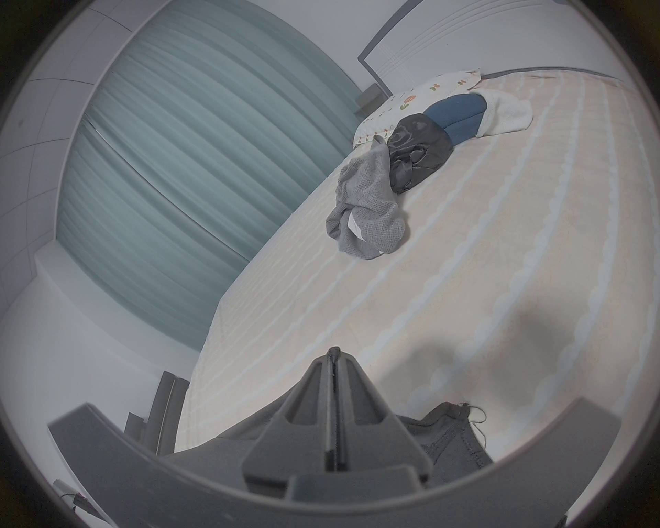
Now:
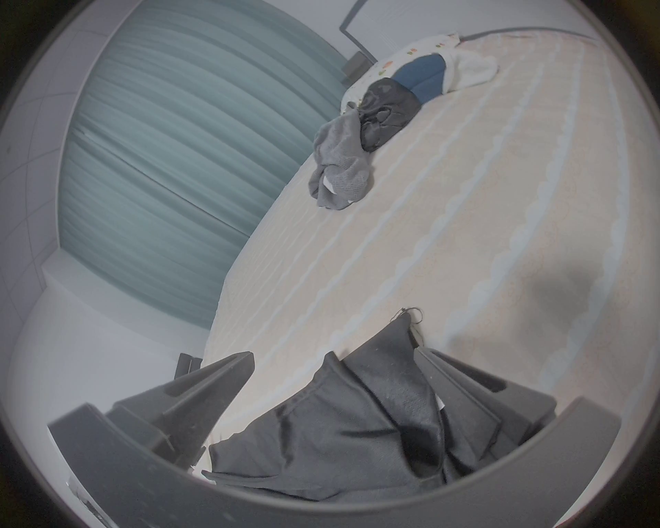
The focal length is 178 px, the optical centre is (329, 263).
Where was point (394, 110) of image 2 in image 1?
[429, 151]
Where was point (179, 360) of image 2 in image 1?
[162, 378]
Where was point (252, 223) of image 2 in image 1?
[253, 247]
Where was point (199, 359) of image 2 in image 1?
[184, 380]
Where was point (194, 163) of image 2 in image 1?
[200, 179]
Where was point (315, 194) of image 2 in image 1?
[332, 233]
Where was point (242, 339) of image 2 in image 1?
[239, 386]
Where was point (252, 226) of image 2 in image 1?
[253, 251]
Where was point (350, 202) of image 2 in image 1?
[380, 253]
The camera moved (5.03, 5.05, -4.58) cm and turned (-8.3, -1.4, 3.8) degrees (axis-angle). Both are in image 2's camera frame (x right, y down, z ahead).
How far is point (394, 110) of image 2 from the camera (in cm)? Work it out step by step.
Same point in image 1: (429, 151)
Lens distortion: too large to triangulate
Depth by eye: about 29.2 cm
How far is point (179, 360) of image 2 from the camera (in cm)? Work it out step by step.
Same point in image 1: (162, 378)
Lens distortion: too large to triangulate
Depth by eye: about 156.5 cm
